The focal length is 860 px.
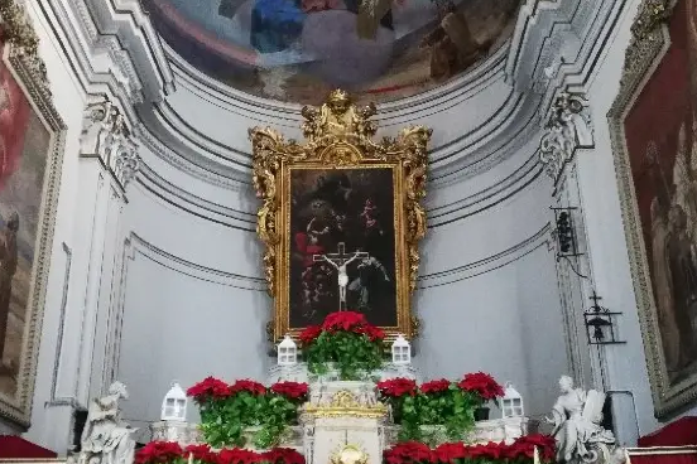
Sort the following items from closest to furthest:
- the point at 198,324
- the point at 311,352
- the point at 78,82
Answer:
the point at 311,352, the point at 78,82, the point at 198,324

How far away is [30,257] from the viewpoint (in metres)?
8.89

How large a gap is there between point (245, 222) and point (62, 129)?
4.62 meters

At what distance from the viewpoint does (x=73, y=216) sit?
10.4m

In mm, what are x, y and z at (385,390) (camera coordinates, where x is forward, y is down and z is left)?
(8060, 1472, -347)

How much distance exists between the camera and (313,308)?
512 inches

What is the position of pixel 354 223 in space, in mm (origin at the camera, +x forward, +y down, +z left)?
(13633, -131, -90)

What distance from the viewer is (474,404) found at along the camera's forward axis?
8062mm

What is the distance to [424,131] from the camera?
46.1 ft

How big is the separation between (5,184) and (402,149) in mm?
6985

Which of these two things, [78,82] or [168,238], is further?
[168,238]

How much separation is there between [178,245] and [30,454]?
562 centimetres

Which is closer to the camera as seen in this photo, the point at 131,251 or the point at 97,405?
the point at 97,405

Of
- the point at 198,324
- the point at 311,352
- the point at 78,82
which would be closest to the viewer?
the point at 311,352

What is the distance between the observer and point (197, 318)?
43.0 ft

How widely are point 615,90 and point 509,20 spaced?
4.31 m

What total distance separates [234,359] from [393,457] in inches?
243

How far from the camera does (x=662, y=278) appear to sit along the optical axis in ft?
27.4

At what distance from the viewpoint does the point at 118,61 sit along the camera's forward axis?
11401mm

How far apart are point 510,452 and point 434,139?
8198 millimetres

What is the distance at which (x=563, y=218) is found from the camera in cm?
1096

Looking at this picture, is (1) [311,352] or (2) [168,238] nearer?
(1) [311,352]

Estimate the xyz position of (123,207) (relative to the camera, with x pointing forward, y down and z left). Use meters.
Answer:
(11.79, -0.34, 3.07)
